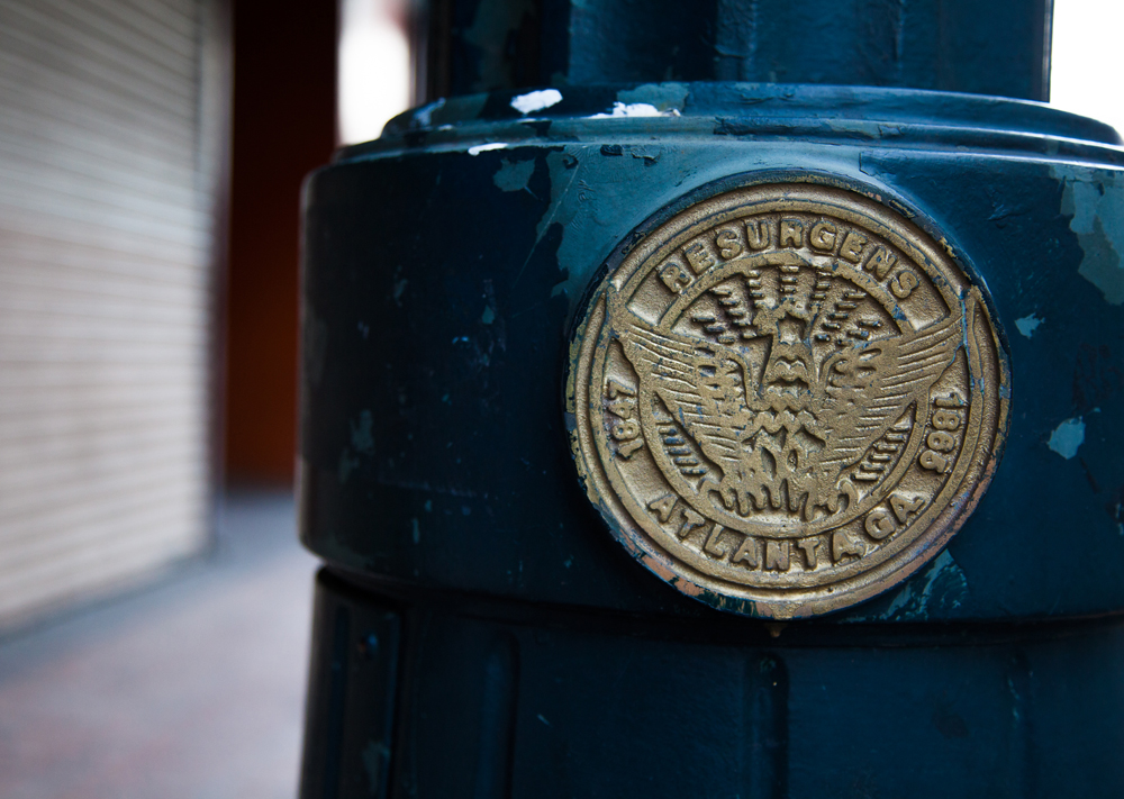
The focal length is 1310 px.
Can you estimate how wide the gold seal medallion actually is? Measure in centimeters. Leave out the unit. 14.8
What is the depth value of the gold seal medallion? Measure in centimeters. Leave out the unit. 44.3
